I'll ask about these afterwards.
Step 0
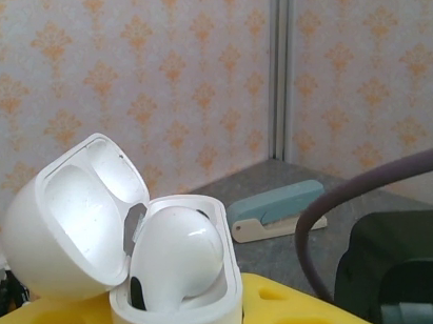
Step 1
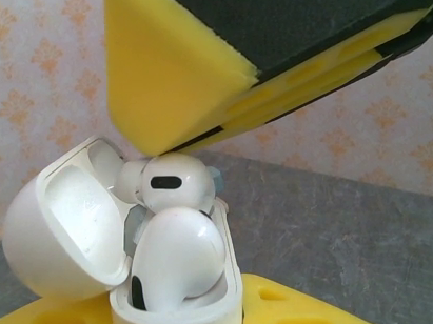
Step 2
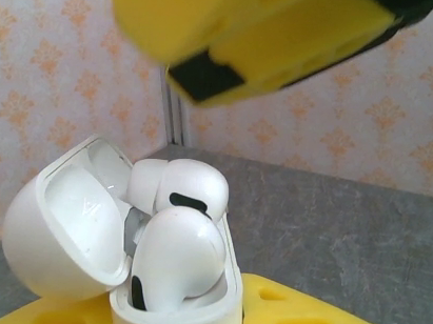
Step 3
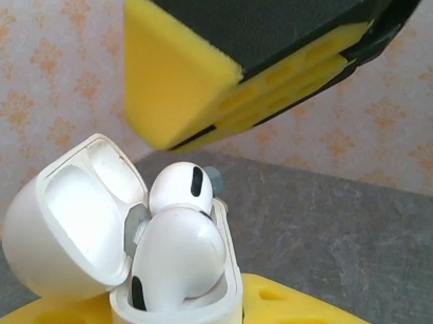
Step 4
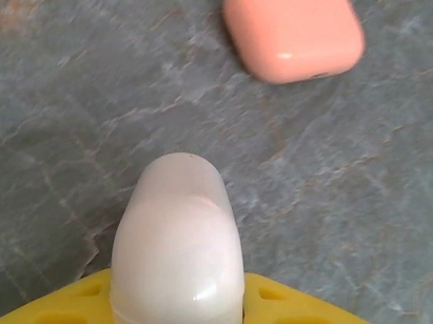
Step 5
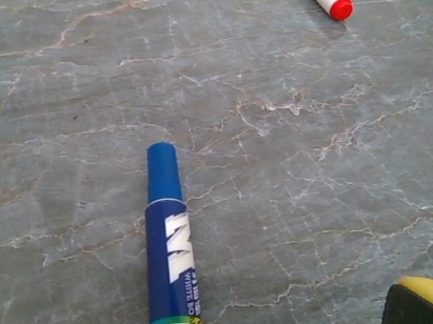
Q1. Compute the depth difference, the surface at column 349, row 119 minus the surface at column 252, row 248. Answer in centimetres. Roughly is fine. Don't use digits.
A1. five centimetres

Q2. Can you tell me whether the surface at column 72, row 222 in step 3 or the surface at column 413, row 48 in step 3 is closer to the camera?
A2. the surface at column 72, row 222 in step 3

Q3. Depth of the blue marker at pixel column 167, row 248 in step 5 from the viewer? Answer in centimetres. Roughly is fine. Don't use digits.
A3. sixteen centimetres

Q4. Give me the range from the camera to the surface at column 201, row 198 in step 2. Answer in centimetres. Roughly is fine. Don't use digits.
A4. seven centimetres

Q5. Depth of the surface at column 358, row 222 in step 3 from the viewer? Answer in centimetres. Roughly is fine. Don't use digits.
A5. fifty-seven centimetres

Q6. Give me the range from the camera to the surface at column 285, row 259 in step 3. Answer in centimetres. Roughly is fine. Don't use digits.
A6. fifty centimetres

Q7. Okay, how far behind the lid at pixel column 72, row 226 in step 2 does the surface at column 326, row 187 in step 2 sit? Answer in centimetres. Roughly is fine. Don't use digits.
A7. sixty centimetres

